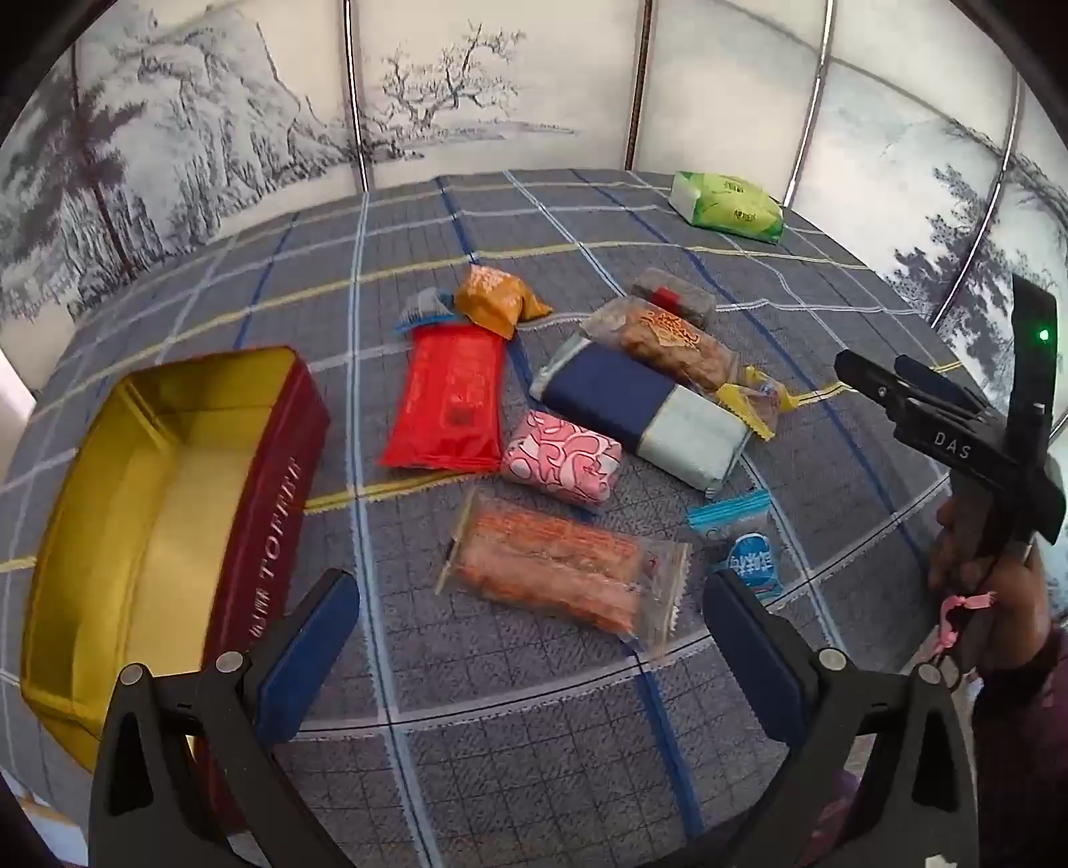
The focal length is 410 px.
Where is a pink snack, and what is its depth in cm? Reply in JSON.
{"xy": [573, 462], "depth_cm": 21.2}
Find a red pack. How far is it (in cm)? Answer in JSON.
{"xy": [428, 435], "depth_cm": 24.2}
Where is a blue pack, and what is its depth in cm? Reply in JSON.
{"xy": [751, 559], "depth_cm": 17.9}
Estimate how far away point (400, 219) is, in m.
0.514
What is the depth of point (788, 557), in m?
0.192
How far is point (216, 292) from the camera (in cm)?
43.4
